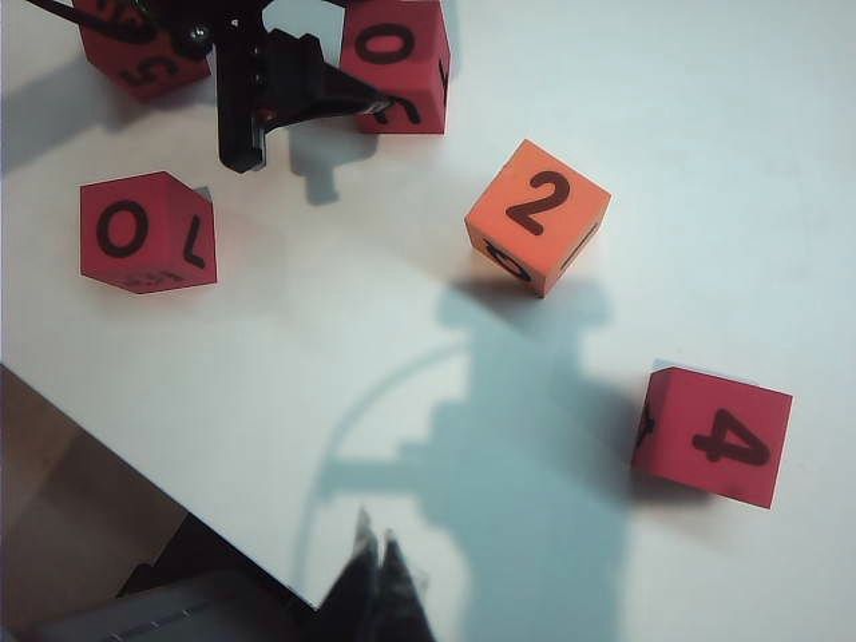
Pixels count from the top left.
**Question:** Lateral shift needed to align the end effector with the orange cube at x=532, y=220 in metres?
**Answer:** right 0.051

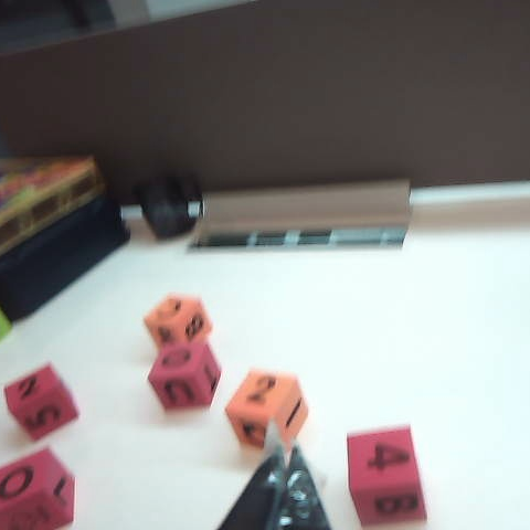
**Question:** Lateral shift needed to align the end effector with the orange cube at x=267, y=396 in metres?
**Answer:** left 0.054

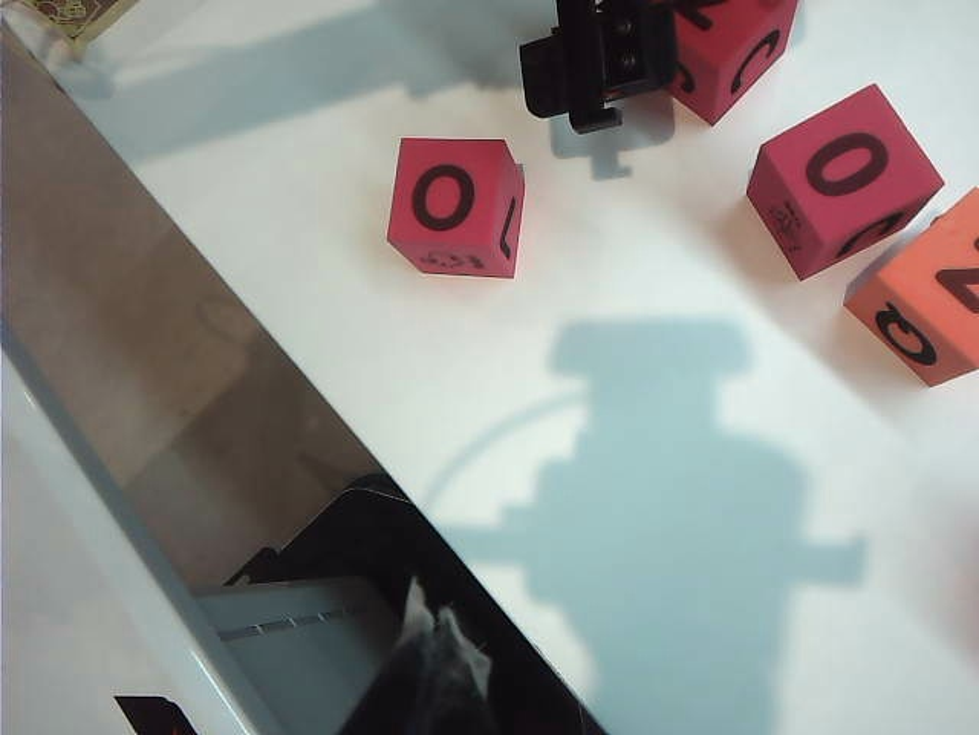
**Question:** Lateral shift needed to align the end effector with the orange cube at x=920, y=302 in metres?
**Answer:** right 0.165

